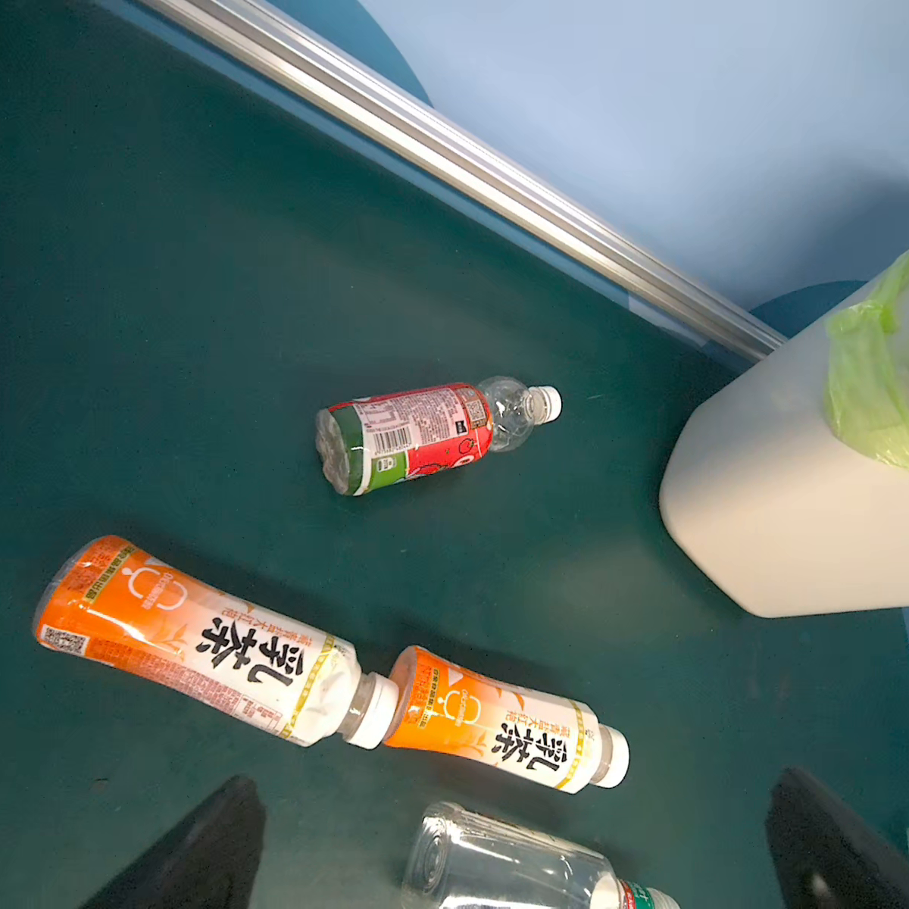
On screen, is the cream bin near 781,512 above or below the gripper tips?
above
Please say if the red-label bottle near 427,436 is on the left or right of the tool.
left
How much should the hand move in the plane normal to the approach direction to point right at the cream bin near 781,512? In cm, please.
22.2 centimetres to the right, then 11.3 centimetres down
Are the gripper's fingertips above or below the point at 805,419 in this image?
below
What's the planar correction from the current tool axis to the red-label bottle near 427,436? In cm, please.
6.0 centimetres to the left, then 4.1 centimetres down
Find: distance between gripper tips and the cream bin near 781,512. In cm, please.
approx. 39.1 centimetres
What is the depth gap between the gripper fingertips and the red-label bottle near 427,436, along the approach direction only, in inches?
approx. 11.0 inches
